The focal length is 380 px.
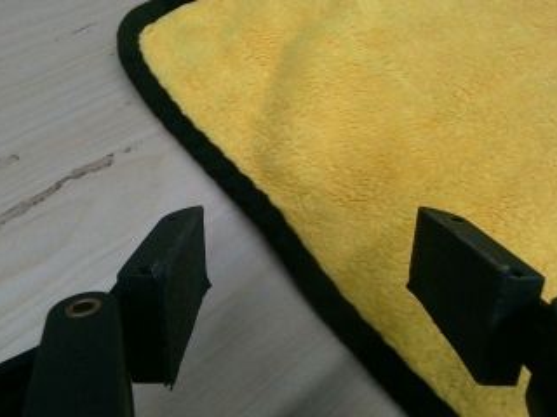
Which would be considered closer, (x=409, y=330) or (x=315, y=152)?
(x=409, y=330)

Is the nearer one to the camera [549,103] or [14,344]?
[14,344]

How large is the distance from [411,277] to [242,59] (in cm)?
12.3

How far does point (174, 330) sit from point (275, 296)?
0.054m

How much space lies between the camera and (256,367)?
0.113m

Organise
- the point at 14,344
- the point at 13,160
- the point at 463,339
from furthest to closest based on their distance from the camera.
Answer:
the point at 13,160
the point at 14,344
the point at 463,339

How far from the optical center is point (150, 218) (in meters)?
0.137

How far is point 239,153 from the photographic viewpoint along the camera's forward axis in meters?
0.151

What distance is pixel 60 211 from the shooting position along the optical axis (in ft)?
0.452

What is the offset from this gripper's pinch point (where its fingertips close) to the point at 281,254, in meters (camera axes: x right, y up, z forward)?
(-0.008, -0.008, 0.017)

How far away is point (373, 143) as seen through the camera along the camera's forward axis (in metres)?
0.154

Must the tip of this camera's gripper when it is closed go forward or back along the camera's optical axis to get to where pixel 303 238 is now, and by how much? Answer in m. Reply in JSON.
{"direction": "forward", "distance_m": 0.020}

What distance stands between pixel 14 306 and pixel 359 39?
0.178 metres

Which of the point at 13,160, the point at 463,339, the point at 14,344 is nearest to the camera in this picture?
the point at 463,339

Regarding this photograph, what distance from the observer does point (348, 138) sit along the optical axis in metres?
0.155

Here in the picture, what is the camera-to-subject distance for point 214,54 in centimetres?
17.8

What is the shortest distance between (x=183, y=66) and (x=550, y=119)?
162 mm

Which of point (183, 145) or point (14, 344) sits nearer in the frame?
point (14, 344)

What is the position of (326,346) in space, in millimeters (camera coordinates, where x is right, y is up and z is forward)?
(15, -42, 116)

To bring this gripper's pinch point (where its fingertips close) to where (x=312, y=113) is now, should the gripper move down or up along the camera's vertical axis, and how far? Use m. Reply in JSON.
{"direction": "up", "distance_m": 0.048}

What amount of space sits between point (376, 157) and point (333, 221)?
0.113ft

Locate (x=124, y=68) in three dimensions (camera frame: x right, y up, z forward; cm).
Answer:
(-7.1, 6.4, 17.2)

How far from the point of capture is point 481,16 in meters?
0.188

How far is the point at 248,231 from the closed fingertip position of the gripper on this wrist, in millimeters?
29

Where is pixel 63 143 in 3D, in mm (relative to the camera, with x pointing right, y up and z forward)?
(-87, 27, 153)

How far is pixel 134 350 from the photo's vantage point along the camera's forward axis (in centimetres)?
6.9

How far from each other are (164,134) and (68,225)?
0.166 ft
